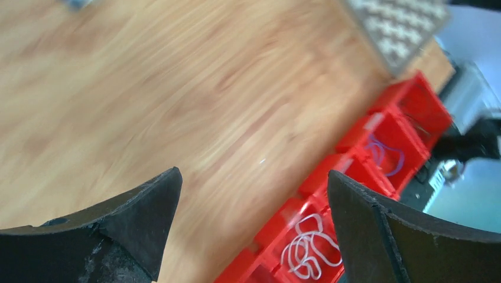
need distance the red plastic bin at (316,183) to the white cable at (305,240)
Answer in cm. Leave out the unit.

11.9

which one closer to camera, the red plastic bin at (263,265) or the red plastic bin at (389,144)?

red plastic bin at (263,265)

